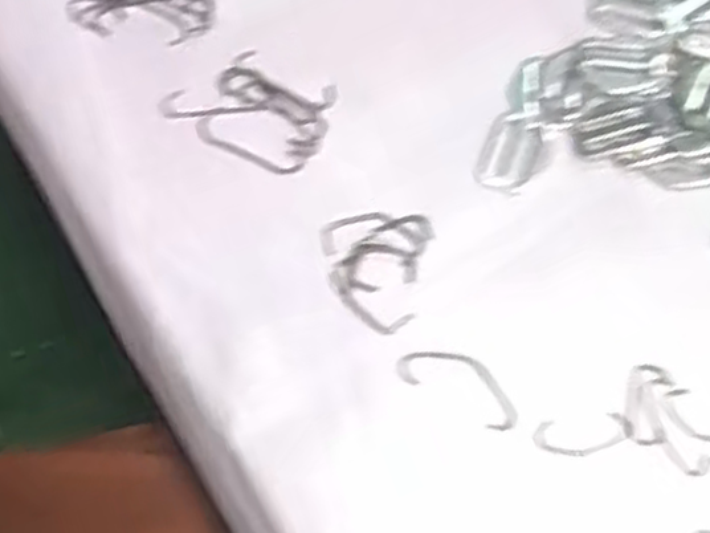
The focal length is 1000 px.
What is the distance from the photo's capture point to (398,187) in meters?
0.39

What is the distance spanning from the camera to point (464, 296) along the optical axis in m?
0.37

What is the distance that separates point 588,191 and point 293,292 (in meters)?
0.12

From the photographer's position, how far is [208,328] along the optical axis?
1.228ft

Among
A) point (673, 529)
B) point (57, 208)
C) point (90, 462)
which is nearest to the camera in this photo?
point (673, 529)

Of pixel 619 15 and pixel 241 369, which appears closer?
pixel 241 369

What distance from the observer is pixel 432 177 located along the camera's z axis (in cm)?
38.7

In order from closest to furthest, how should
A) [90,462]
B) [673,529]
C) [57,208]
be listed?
1. [673,529]
2. [57,208]
3. [90,462]

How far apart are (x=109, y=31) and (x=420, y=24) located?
0.13 metres

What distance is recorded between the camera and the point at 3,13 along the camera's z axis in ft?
1.41

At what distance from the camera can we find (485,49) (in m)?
0.41

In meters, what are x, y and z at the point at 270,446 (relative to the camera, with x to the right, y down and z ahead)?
(-0.029, 0.063, 0.349)

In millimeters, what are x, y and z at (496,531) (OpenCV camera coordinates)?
(48, 90, 339)

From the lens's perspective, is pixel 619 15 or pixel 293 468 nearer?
pixel 293 468

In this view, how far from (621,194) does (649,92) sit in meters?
0.04

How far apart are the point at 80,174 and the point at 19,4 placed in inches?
3.37

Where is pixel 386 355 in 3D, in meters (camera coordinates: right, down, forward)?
(0.011, 0.033, 0.363)

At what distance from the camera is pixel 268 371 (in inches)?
14.26

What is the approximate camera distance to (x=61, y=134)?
40.9 cm

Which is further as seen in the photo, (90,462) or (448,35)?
(90,462)

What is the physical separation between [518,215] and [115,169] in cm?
16.1

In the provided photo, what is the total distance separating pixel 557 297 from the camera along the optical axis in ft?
1.21

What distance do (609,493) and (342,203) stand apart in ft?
0.48
